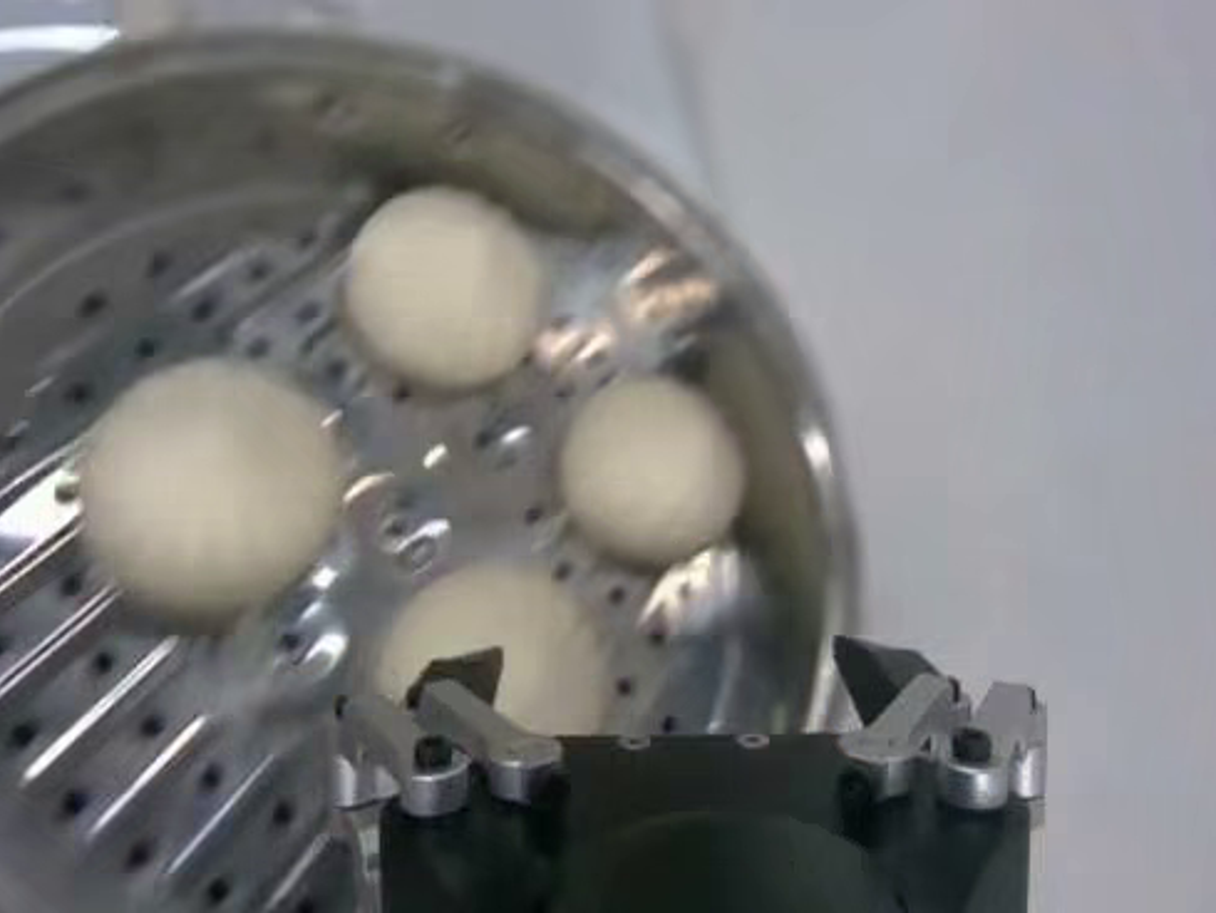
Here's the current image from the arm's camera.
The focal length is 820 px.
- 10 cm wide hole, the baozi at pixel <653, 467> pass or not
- Yes.
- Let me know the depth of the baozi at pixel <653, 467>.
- Roughly 29.7 cm.
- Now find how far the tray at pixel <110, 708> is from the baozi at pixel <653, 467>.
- Roughly 18.5 cm.
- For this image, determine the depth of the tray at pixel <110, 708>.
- Roughly 23.5 cm.
